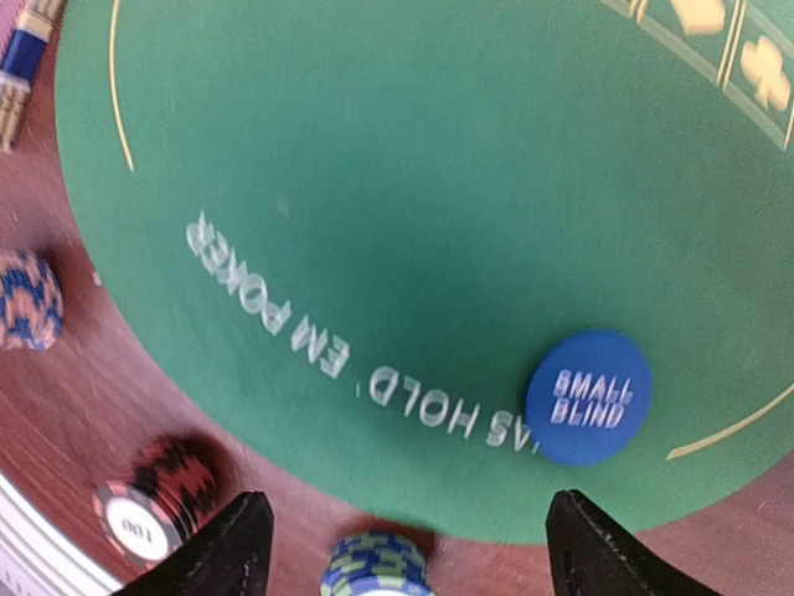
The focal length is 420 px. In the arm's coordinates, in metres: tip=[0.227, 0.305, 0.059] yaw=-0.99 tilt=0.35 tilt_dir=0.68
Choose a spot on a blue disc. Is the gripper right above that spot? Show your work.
Blue disc: at (588, 396)
Spot straight below the gripper: (414, 445)
Error right in the picture ≈ 0.060 m
Error up in the picture ≈ 0.017 m
Picture right, in the arm's axes = (cos(yaw), sin(yaw)) = (cos(-0.99), sin(-0.99)) = (0.549, -0.836)
Picture up, in the arm's axes = (-sin(yaw), cos(yaw)) = (0.836, 0.549)
Move = error right × picture right + error up × picture up = 0.060 × (0.549, -0.836) + 0.017 × (0.836, 0.549) = (0.047, -0.041) m
Goal = tip + move = (0.227, 0.305) + (0.047, -0.041) = (0.274, 0.264) m
Length of the move = √(0.047² + (-0.041)²) = 0.062 m
Lined up (within 0.02 m)? 0.062 ≥ 0.02, so no
